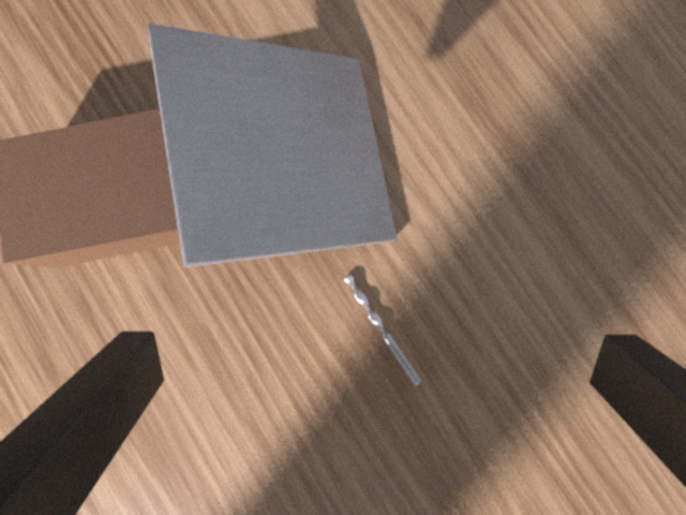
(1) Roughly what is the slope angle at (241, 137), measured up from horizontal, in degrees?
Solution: 29
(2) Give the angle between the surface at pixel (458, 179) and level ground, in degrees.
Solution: 0
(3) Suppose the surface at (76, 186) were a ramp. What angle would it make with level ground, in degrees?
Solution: 0
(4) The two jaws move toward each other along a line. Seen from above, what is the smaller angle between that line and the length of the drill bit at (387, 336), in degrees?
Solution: 56
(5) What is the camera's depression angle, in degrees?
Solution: 84
